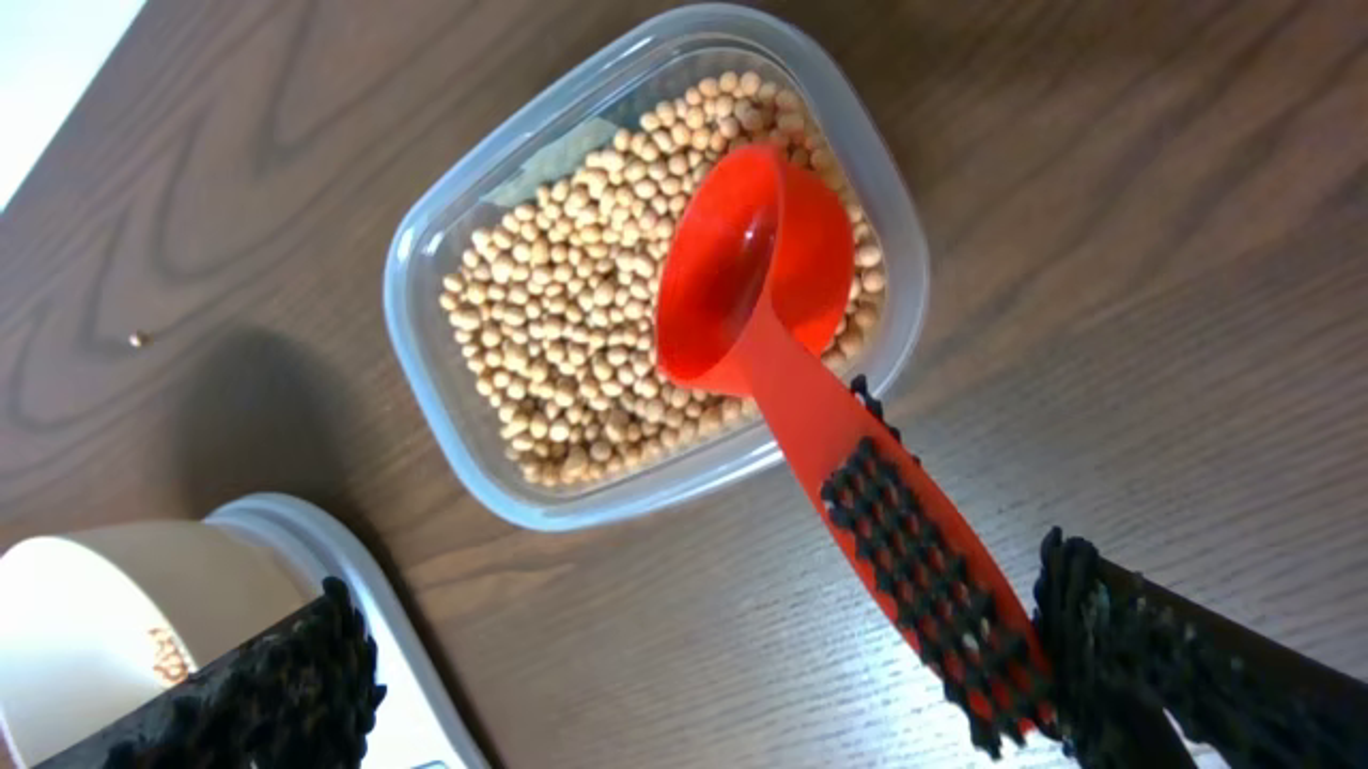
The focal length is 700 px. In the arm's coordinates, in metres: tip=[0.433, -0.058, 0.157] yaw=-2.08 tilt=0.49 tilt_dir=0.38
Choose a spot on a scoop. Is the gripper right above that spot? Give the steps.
Scoop: pixel (734, 291)
Spot straight below the gripper: (860, 423)
Error right in the image ≈ -0.025 m
Error up in the image ≈ 0.047 m
Image right, in the arm's axes = (cos(yaw), sin(yaw)) = (cos(-2.08), sin(-2.08)) = (-0.487, -0.873)
Image up, in the arm's axes = (-sin(yaw), cos(yaw)) = (0.873, -0.487)
Move = error right × image right + error up × image up = -0.025 × (-0.487, -0.873) + 0.047 × (0.873, -0.487) = (0.053, -0.001) m
Target = tip + move = (0.433, -0.058) + (0.053, -0.001) = (0.486, -0.059) m
Distance to move = √(0.053² + (-0.001)²) = 0.053 m
Lined up (within 0.02 m)? 0.053 ≥ 0.02, so no
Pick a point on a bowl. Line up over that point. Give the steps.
Bowl: pixel (700, 41)
Spot straight below the gripper: (860, 423)
Error right in the image ≈ -0.034 m
Error up in the image ≈ 0.112 m
Image right, in the arm's axes = (cos(yaw), sin(yaw)) = (cos(-2.08), sin(-2.08)) = (-0.487, -0.873)
Image up, in the arm's axes = (-sin(yaw), cos(yaw)) = (0.873, -0.487)
Move = error right × image right + error up × image up = -0.034 × (-0.487, -0.873) + 0.112 × (0.873, -0.487) = (0.114, -0.025) m
Target = tip + move = (0.433, -0.058) + (0.114, -0.025) = (0.547, -0.083) m
Distance to move = √(0.114² + (-0.025)²) = 0.117 m
Lined up already (within 0.02 m)? 0.117 ≥ 0.02, so no
